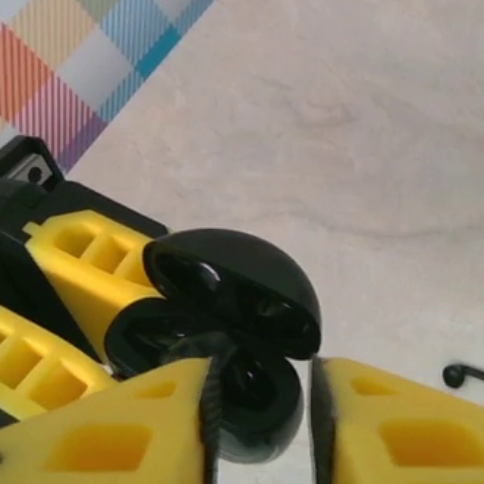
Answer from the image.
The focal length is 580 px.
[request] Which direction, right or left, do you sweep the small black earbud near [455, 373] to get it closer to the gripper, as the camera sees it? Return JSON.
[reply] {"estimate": "left"}
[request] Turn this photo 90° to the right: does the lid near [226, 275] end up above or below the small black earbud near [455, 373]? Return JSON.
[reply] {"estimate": "above"}
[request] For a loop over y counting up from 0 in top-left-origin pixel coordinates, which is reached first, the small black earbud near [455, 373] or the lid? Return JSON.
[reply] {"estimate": "the lid"}
